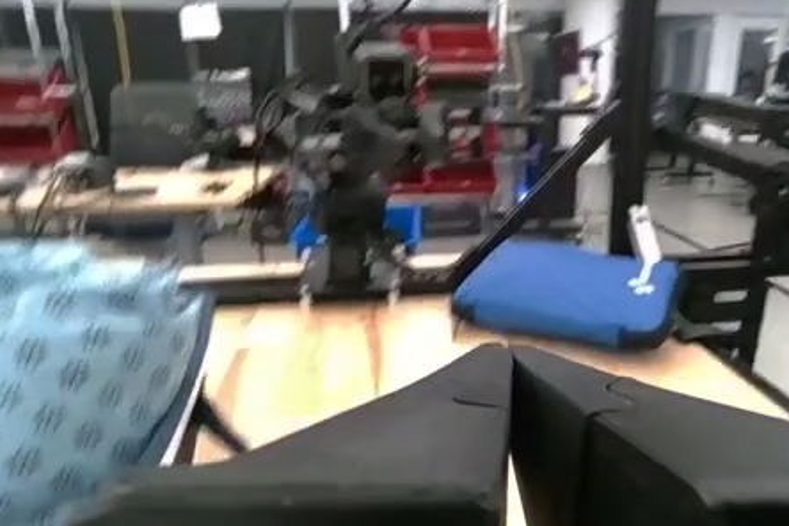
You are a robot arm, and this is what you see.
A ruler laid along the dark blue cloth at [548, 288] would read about 21.9 centimeters.
